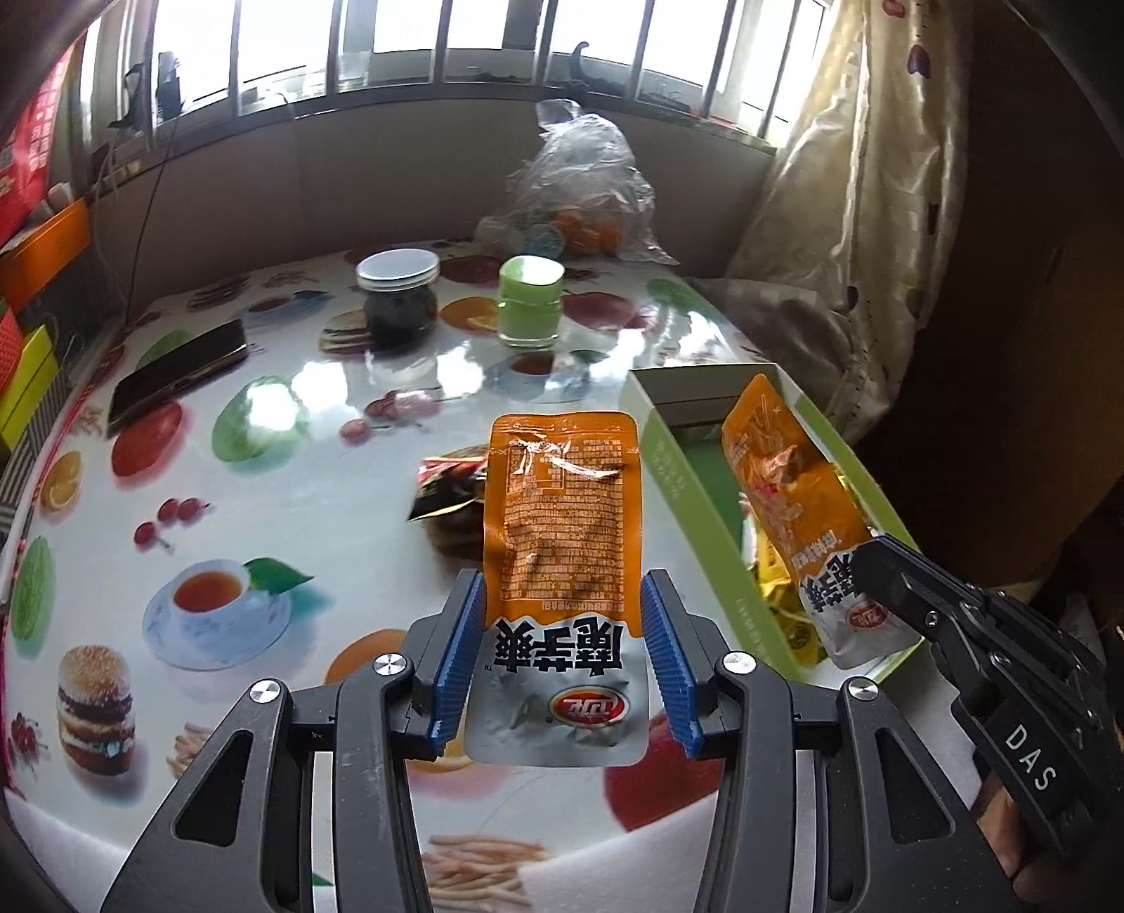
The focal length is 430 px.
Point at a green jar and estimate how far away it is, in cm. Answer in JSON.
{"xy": [531, 303], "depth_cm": 31.8}
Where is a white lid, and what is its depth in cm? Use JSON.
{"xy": [398, 266], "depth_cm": 30.9}
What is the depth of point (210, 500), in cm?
21.1
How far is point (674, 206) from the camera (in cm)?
59.7
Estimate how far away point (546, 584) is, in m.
0.125
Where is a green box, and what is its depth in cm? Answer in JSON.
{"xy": [675, 485], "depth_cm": 24.7}
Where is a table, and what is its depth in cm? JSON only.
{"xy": [296, 492], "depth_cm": 22.8}
